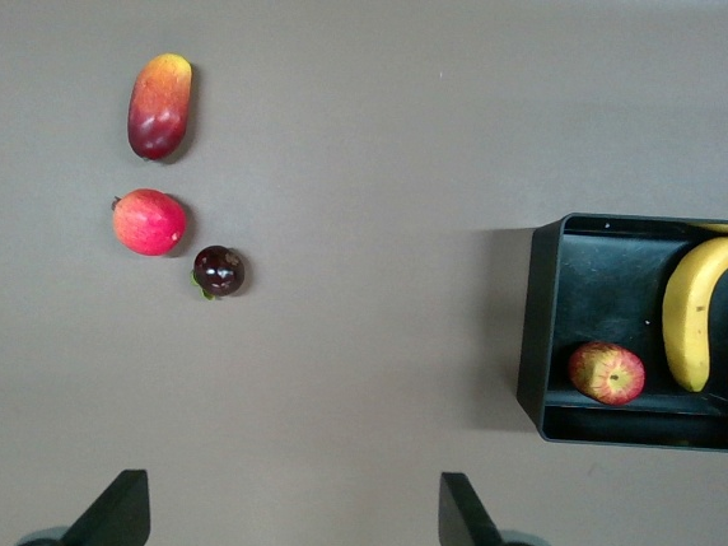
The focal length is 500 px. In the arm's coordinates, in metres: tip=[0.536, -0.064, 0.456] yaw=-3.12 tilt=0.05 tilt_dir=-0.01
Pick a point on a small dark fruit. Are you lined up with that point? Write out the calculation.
Small dark fruit: at (217, 274)
Going straight down, the gripper lands at: (335, 328)
Error right in the image ≈ -0.134 m
Error up in the image ≈ 0.072 m
Image right, in the arm's axes = (cos(yaw), sin(yaw)) = (cos(-3.12), sin(-3.12)) = (-1.000, -0.022)
Image up, in the arm's axes = (-sin(yaw), cos(yaw)) = (0.022, -1.000)
Move = error right · image right + error up · image up = -0.134 · (-1.000, -0.022) + 0.072 · (0.022, -1.000) = (0.136, -0.069) m
Goal = tip + move = (0.536, -0.064) + (0.136, -0.069) = (0.672, -0.133) m
Length of the move = √(0.136² + (-0.069)²) = 0.153 m
Lined up (within 0.02 m)? 0.153 ≥ 0.02, so no
